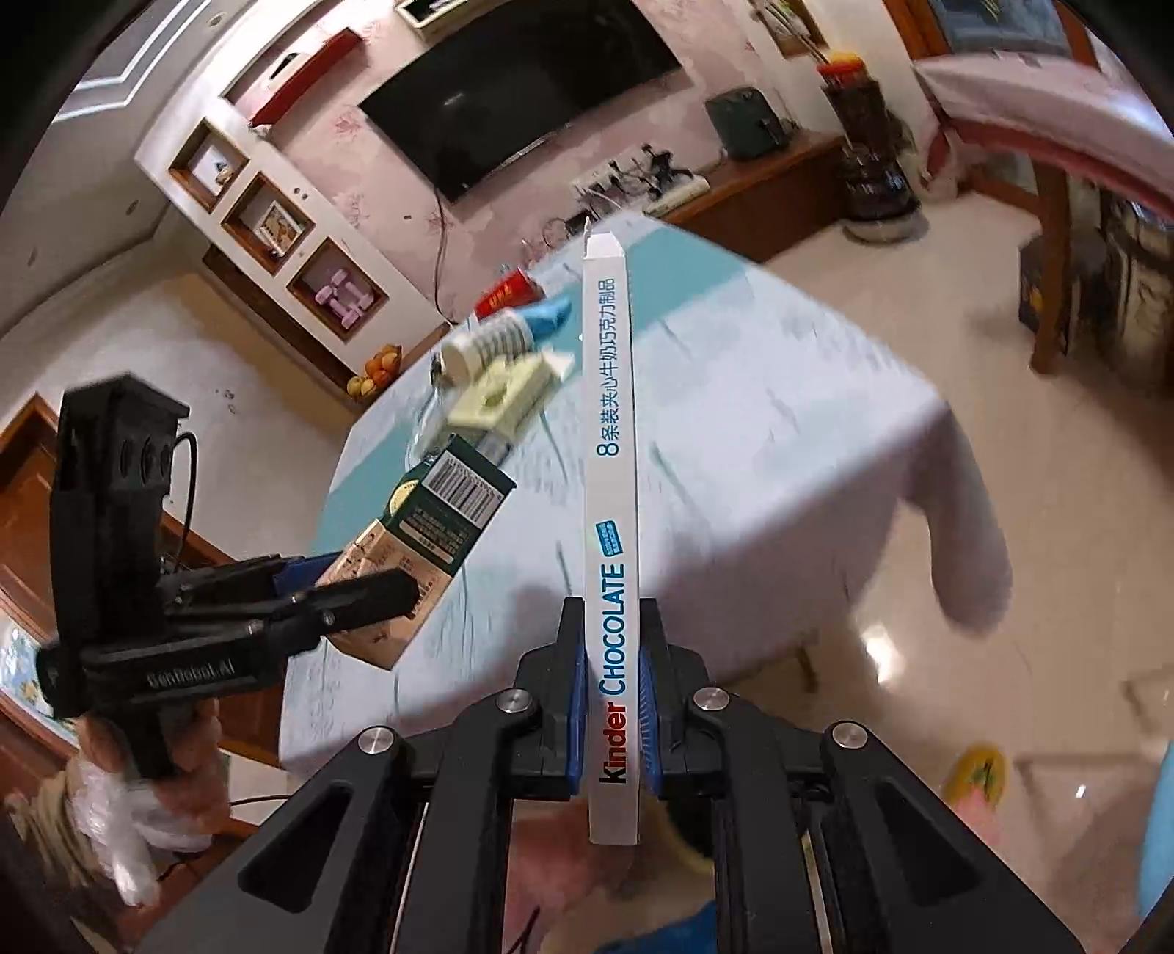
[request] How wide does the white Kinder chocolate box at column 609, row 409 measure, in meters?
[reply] 0.01 m
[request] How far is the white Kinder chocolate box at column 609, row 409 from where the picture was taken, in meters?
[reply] 0.10 m
